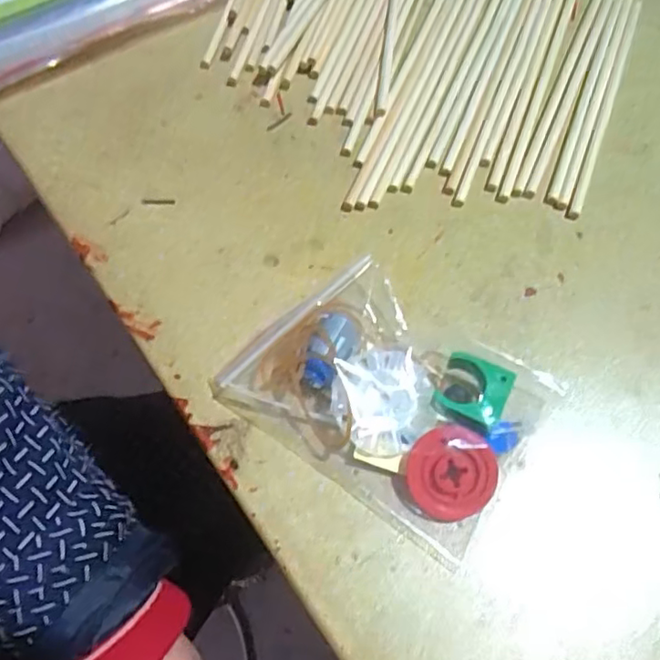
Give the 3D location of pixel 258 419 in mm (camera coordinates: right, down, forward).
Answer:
(-29, 36, 242)

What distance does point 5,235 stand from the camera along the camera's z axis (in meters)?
1.119

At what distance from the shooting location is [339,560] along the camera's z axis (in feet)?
0.720

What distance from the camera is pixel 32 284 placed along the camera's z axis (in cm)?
116.8

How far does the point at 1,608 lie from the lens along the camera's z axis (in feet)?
0.915

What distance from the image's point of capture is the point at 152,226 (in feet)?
0.915

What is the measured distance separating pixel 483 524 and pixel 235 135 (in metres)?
0.216

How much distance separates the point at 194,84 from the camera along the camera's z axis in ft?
1.048

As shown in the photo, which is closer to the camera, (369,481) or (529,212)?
(369,481)

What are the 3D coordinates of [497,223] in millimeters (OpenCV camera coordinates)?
(78, -49, 281)

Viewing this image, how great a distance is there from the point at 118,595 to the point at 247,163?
22.1cm

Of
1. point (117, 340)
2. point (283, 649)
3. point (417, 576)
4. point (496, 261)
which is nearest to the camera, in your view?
point (417, 576)

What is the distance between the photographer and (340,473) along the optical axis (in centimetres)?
23.3

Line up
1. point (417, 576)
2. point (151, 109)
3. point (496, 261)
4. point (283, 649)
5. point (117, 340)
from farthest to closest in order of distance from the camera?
point (117, 340)
point (283, 649)
point (151, 109)
point (496, 261)
point (417, 576)

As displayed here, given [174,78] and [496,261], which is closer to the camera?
[496,261]

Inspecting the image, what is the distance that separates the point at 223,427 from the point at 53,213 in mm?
135

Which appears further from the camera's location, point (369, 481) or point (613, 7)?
point (613, 7)

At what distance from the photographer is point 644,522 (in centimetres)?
22.5

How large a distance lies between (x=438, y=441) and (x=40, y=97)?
0.877 feet

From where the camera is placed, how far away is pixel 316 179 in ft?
0.965

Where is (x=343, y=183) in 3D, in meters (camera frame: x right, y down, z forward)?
(0.006, -0.070, 0.290)

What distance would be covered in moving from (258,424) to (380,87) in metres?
0.182

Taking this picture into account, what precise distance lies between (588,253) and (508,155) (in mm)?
63
